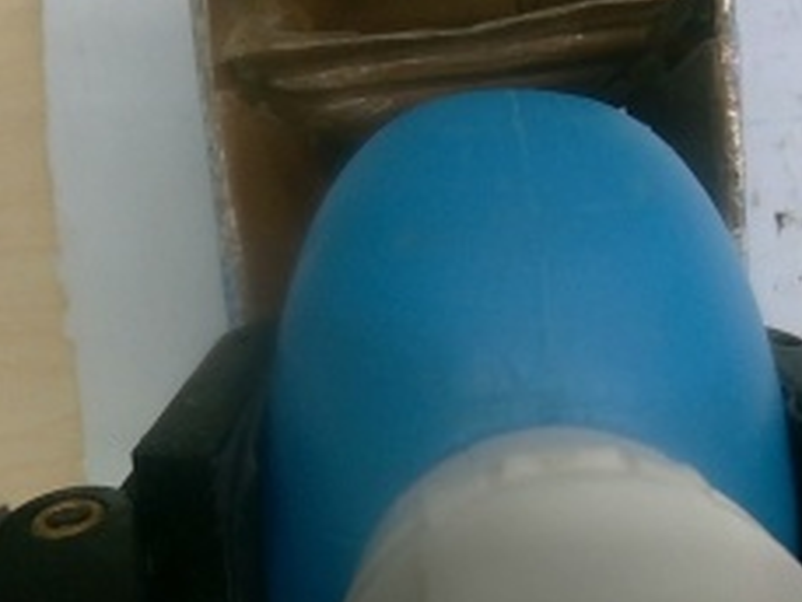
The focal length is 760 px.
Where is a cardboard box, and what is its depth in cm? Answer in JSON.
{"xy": [376, 5], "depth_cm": 31.0}
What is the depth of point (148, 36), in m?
0.33
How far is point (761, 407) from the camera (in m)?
0.09
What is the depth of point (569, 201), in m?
0.09
